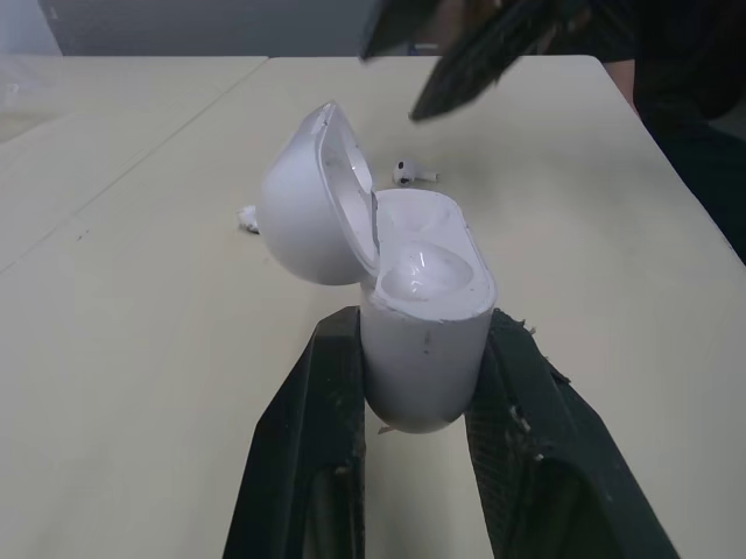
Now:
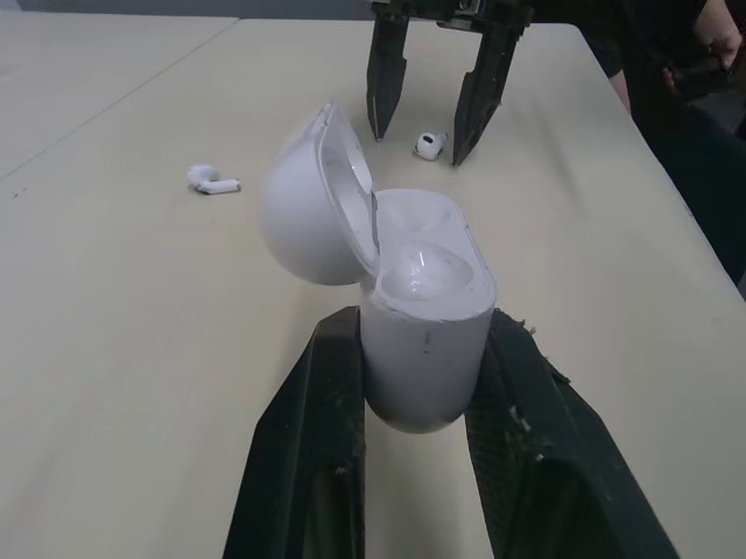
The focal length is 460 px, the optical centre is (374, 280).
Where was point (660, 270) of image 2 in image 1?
[696, 291]
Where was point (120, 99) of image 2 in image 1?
[164, 145]
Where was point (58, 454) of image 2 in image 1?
[140, 482]
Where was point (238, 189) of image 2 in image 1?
hidden
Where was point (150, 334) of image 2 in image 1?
[214, 367]
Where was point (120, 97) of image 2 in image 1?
[164, 143]
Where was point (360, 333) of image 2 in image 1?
on the gripper
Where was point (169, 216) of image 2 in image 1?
[221, 254]
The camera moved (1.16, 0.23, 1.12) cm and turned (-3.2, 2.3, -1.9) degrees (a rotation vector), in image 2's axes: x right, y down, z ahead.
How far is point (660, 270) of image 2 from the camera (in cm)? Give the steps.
Same point in image 1: (696, 291)
Lens distortion: small
Corrected for the turn = (696, 291) rotated by (3.2, -2.3, 1.9) degrees = (669, 275)
Shift in x = 669 - 660 = 9 px, too small to triangulate
Depth ≈ 20.5 cm
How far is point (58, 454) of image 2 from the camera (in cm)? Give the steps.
Same point in image 1: (140, 482)
Lens distortion: small
Corrected for the turn = (140, 482) rotated by (3.2, -2.3, 1.9) degrees = (116, 448)
Shift in x = 116 - 58 = 58 px
Pixels from centre = 116 - 374 = -258 px
Depth = (focal length · move right - pixels from centre · move ahead) / shift = (460 · 1.16 - (-258) · 1.12) / 58 = (533.6 - (-288.96)) / 58 = 822.56 / 58 = 14.2 cm
